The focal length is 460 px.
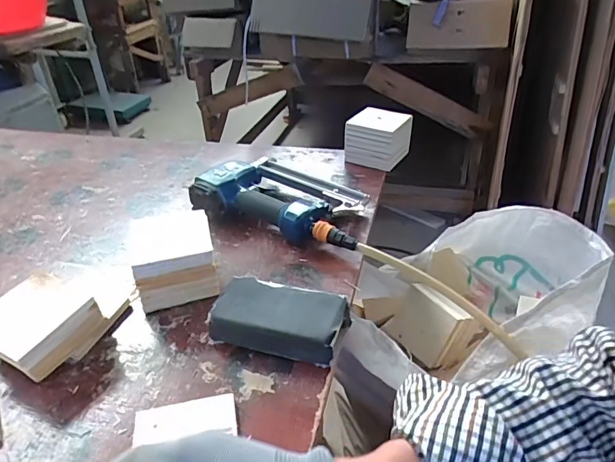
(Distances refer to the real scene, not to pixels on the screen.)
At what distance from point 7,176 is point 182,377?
1.943ft

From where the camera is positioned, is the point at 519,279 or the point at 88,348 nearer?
the point at 88,348

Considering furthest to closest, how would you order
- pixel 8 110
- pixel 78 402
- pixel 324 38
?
pixel 8 110
pixel 324 38
pixel 78 402

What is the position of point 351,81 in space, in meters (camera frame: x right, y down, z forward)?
(0.153, -0.521, 1.611)

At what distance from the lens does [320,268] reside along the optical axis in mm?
596

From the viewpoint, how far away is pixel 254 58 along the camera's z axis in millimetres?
1489

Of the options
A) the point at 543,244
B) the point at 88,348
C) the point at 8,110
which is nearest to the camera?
the point at 88,348

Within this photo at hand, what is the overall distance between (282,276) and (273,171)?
0.217 meters

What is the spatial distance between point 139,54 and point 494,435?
271.2 cm

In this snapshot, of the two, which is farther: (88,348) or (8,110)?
(8,110)

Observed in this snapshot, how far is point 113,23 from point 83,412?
7.832 feet

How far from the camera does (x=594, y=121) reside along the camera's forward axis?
1396 millimetres

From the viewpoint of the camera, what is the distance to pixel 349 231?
2.201 ft

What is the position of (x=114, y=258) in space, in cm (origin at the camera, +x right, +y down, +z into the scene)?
(-26.1, 3.7, 62.4)

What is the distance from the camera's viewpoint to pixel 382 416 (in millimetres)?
701

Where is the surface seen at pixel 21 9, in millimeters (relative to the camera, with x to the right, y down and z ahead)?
(-874, -678, 1410)

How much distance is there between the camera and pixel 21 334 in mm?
445

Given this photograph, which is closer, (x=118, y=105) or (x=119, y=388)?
(x=119, y=388)

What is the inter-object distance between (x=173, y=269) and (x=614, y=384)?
0.412m

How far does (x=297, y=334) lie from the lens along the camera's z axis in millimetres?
455

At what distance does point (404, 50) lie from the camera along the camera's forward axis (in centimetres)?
140.4

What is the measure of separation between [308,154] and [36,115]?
4.746 ft

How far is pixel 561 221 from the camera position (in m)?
0.685
